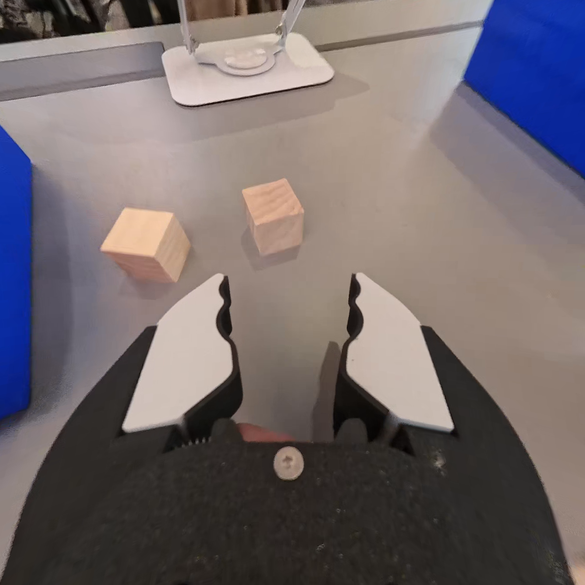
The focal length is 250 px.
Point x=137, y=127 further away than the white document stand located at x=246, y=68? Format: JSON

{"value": false}

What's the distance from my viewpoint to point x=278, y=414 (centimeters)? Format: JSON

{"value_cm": 15.7}

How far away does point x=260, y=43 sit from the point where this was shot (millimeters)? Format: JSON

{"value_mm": 383}

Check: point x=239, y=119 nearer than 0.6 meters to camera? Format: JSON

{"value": true}

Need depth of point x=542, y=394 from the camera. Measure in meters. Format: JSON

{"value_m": 0.163}

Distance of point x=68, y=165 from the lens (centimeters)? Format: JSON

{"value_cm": 26.2}

